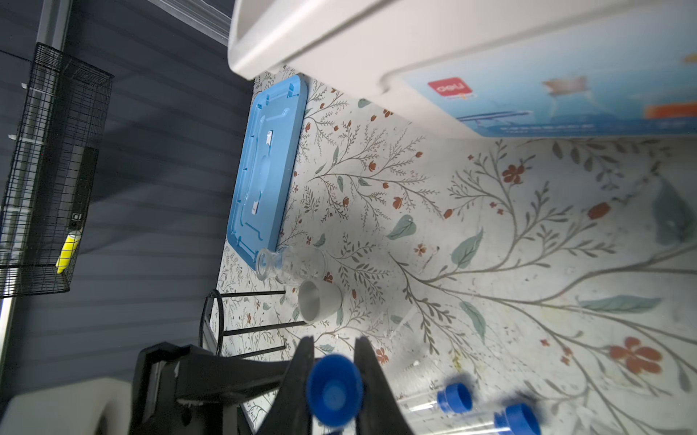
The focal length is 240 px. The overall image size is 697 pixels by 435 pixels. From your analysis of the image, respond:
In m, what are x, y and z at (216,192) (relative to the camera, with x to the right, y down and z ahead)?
(-0.331, -0.051, 0.680)

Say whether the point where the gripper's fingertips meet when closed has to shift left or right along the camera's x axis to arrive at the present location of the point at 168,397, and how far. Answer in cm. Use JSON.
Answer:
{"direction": "left", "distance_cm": 8.8}

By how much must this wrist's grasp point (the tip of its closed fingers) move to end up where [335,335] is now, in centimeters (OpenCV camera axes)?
(0.1, 8.4, 18.9)

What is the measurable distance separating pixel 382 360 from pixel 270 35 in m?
0.246

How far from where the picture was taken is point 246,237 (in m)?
0.530

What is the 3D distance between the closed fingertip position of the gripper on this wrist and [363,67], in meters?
0.110

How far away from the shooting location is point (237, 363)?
5.48 inches

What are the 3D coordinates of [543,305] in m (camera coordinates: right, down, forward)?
(0.126, 0.053, 0.147)

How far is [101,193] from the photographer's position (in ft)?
1.770

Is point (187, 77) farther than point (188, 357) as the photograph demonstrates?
Yes

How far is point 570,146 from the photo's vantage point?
148 mm

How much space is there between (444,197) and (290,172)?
0.904ft

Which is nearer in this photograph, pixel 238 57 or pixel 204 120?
pixel 238 57

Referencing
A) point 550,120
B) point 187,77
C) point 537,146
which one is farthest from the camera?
point 187,77

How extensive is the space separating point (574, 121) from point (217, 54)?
0.765 m

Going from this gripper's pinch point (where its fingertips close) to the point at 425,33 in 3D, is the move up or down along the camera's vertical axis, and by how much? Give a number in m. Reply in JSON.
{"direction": "up", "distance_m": 0.101}

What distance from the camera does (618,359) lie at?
0.123 m

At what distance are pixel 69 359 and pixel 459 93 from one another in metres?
0.852

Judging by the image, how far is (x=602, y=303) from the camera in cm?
12.9

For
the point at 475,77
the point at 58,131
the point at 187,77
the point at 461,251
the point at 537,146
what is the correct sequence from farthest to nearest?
the point at 187,77, the point at 58,131, the point at 461,251, the point at 537,146, the point at 475,77

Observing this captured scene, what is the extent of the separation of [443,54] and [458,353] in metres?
0.185

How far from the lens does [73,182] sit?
40.7cm

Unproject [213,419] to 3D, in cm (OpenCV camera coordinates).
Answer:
(-7.5, 12.1, 15.1)

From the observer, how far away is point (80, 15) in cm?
49.1

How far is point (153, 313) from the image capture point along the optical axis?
2.048 ft

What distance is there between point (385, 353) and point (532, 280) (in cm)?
13.6
